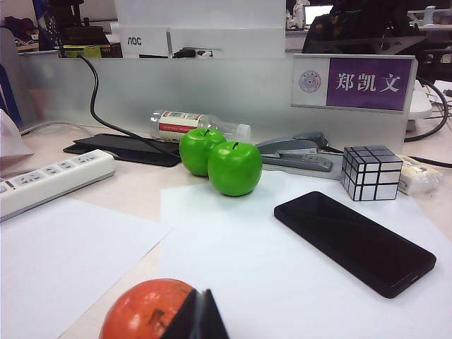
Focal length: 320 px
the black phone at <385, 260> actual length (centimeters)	17
